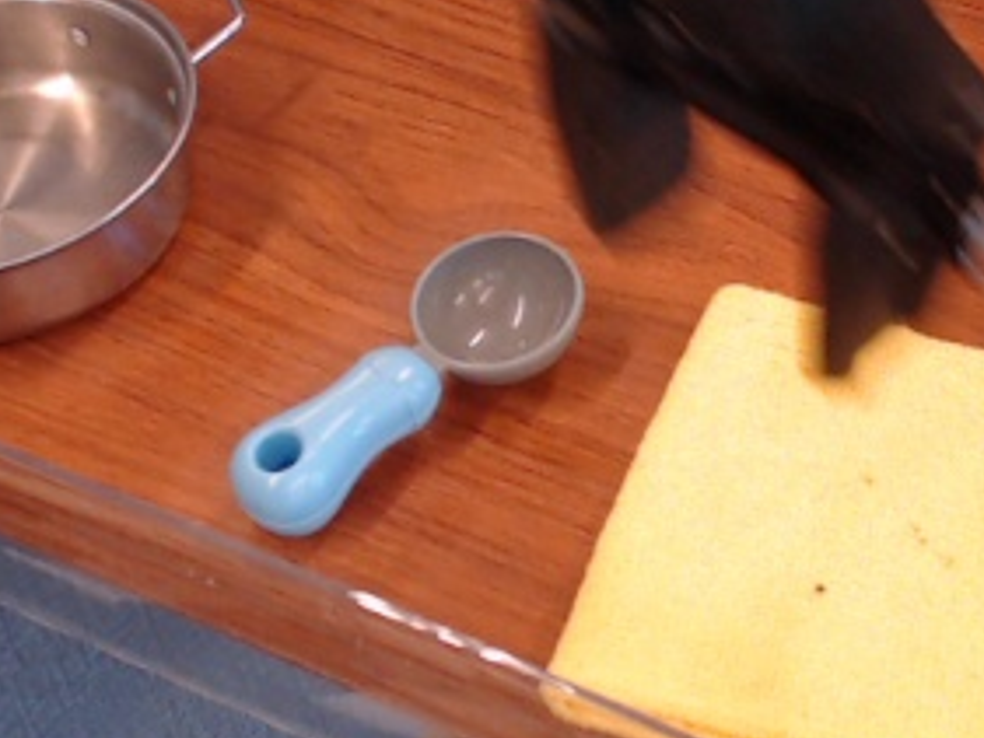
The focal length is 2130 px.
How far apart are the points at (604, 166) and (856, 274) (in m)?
0.064
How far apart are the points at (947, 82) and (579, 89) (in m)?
0.074
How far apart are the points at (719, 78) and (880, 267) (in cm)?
4.6
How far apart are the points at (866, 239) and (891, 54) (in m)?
0.029
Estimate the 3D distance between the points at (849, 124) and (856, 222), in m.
0.022
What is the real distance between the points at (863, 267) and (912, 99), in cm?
3.0
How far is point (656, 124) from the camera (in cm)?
38.8
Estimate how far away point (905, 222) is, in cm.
32.7
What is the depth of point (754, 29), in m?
0.327
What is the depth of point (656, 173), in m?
0.395
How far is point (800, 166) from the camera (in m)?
0.350
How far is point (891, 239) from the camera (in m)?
0.328
